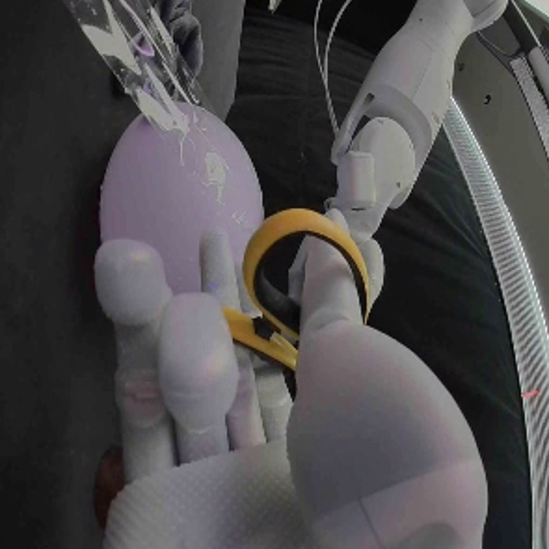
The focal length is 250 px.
The spot at pixel (255,93) lies at roughly 1.337 meters from the camera.
From the viewpoint of this photo, the spot at pixel (514,254) is 1.070 meters away.
Of the spot at pixel (481,246) and the spot at pixel (108,395), the one in front from the camera's view is the spot at pixel (108,395).
The spot at pixel (285,255) and the spot at pixel (514,254) are 1.398 meters apart.
The real-world distance between the spot at pixel (147,194) and the spot at pixel (255,93) is approximately 1.409 meters.
The image puts the spot at pixel (425,252) at a depth of 1.106 meters.
Depth-wise, of the spot at pixel (285,255) and the spot at pixel (147,194), the nearer is the spot at pixel (147,194).
